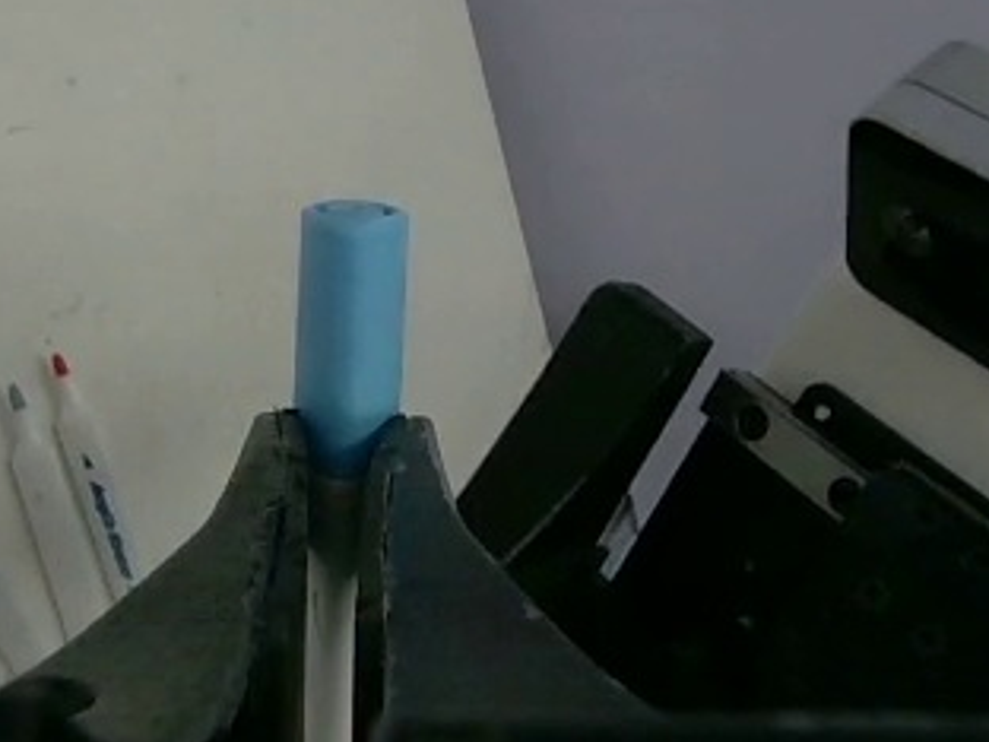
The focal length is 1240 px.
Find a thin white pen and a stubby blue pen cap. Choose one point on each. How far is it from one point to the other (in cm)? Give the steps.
Thin white pen: at (33, 461), depth ≈ 36.2 cm
Stubby blue pen cap: at (343, 359), depth ≈ 12.9 cm
Gap in the image plane ≈ 12.2 cm
Depth gap = 36.2 − 12.9 = 23.3 cm
Total distance = √(gap in the image plane² + depth gap²) = √(12.2² + 23.3²) = 26.3 cm
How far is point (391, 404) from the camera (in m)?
0.135
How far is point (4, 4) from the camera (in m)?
0.387
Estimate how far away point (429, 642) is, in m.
0.081
